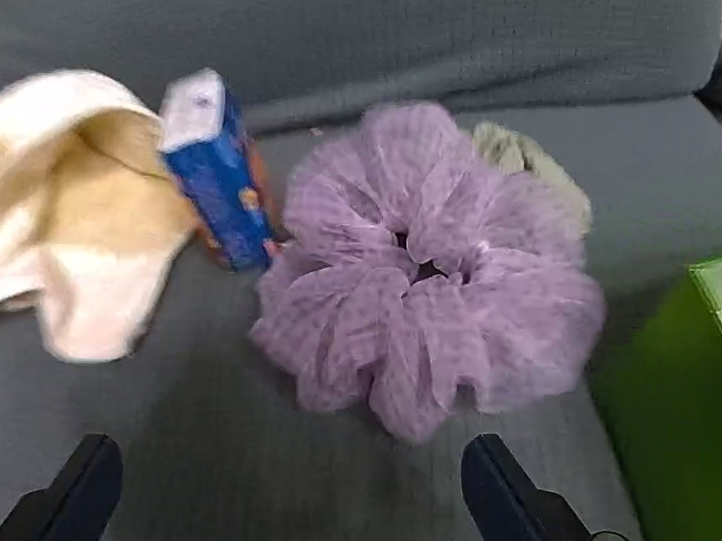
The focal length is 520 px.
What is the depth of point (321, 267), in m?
0.18
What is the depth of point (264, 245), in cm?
21.0
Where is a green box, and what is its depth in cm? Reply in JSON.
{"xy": [703, 451], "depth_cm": 10.2}
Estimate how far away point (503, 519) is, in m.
0.09
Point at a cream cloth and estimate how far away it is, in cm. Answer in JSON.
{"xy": [70, 217], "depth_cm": 22.8}
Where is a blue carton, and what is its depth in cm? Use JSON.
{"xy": [205, 142], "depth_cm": 17.0}
